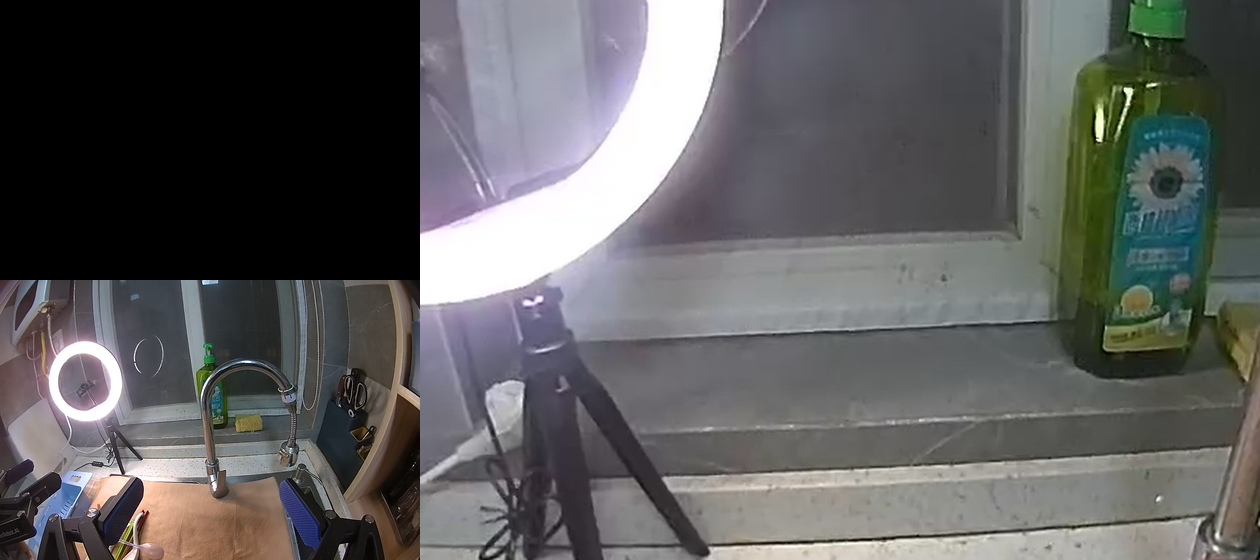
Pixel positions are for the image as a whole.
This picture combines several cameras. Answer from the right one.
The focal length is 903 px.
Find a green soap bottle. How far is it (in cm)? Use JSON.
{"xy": [1141, 223], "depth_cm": 53.4}
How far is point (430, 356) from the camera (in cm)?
50.6
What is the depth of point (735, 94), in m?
0.583
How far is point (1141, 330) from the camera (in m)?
0.575
